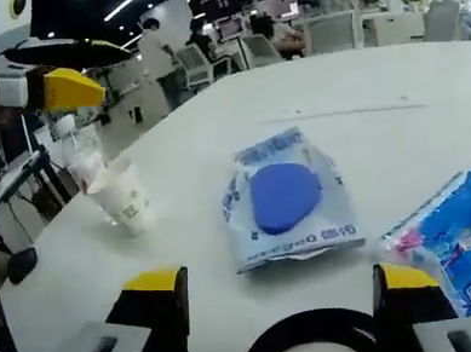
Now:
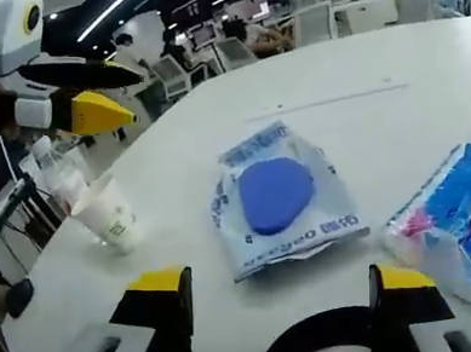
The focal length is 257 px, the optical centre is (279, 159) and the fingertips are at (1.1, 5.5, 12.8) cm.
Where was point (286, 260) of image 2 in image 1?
[286, 258]
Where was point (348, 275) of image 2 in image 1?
[340, 279]
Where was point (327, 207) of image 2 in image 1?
[330, 215]
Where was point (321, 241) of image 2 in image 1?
[320, 245]
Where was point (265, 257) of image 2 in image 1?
[268, 253]
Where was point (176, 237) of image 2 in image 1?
[185, 225]
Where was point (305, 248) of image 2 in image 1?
[305, 250]
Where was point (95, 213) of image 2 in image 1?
[110, 194]
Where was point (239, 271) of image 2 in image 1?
[242, 264]
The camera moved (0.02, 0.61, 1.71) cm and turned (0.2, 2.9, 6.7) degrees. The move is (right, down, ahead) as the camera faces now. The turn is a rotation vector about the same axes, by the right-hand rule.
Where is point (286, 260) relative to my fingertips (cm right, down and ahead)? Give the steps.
Same point in image 1: (286, 258)
Lens distortion: small
With the camera's turn undone = (286, 258) rotated by (-0.2, -2.9, -6.7) degrees = (285, 258)
Shift in y = 258 − 260 = -2 px, too small to triangulate
Depth ≈ 16.4 cm
Right of the camera ≈ 0.4 cm
Down from the camera ≈ 6.8 cm
Offset = (right, down, depth) − fingertips = (0.4, 6.8, 16.4) − (1.1, 5.5, 12.8) = (-0.7, 1.3, 3.6) cm
Would closing now pinch that exact spot? no
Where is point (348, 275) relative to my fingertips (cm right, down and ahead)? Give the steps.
Same point in image 1: (340, 279)
Lens distortion: too large to triangulate
Depth ≈ 16.1 cm
Right of the camera ≈ 4.7 cm
Down from the camera ≈ 8.0 cm
Offset = (right, down, depth) − fingertips = (4.7, 8.0, 16.1) − (1.1, 5.5, 12.8) = (3.6, 2.5, 3.3) cm
Would closing now pinch that exact spot? no
